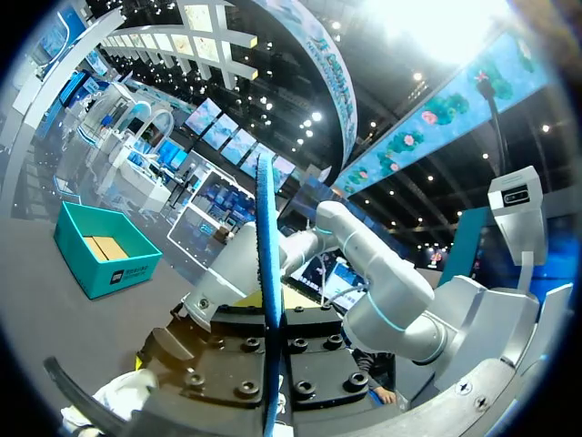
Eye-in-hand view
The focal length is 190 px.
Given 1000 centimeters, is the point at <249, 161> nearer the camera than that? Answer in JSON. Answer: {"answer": true}
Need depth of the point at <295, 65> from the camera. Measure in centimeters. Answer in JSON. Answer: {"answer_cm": 365}
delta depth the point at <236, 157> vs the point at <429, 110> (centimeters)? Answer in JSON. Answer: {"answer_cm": 415}
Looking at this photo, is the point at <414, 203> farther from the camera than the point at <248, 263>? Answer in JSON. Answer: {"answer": true}
